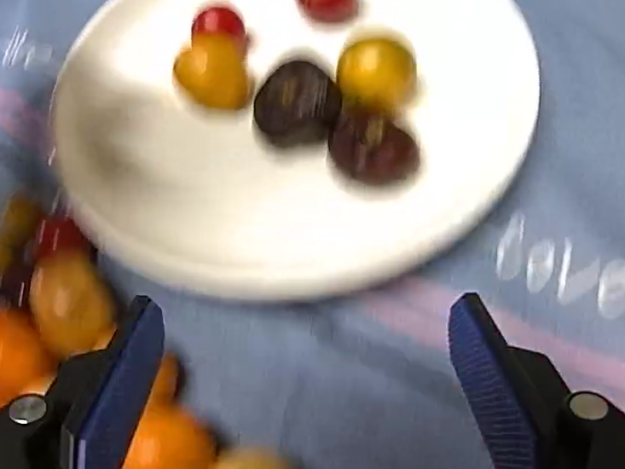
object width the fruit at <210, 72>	38mm
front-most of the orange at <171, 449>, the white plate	the orange
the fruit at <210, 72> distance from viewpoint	256mm
